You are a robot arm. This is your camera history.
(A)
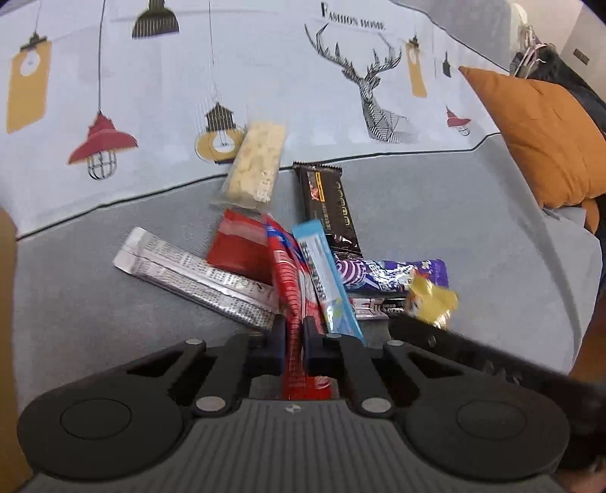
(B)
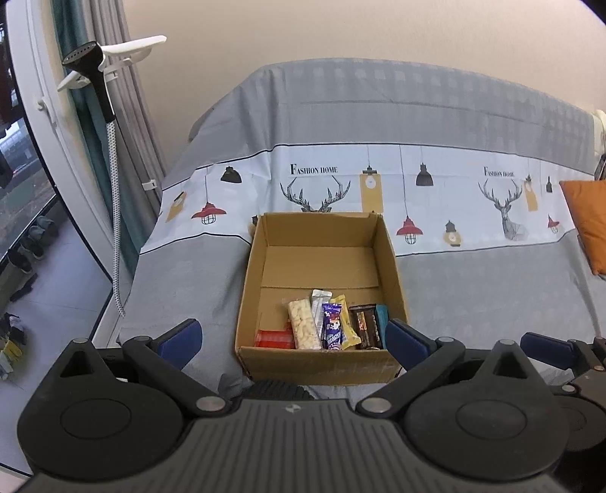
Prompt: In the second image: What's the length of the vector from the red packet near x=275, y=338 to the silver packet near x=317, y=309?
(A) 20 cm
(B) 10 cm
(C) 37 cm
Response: (B)

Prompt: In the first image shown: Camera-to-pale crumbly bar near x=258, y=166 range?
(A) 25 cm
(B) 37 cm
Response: (A)

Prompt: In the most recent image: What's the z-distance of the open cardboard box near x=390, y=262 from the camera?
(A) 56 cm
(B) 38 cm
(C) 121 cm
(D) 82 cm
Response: (A)

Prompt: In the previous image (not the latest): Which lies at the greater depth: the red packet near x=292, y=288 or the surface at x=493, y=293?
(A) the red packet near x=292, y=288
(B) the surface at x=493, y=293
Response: (B)

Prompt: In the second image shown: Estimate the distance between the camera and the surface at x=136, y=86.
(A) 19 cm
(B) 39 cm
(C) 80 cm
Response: (C)

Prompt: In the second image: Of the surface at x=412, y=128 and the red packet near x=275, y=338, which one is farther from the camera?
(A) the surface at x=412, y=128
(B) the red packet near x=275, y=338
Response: (A)

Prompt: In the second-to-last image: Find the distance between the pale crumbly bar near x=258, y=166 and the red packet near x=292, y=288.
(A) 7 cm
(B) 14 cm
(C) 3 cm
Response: (B)

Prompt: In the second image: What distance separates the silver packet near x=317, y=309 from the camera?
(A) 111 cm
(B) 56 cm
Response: (B)

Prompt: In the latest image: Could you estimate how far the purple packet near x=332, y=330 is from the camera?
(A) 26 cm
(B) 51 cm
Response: (B)

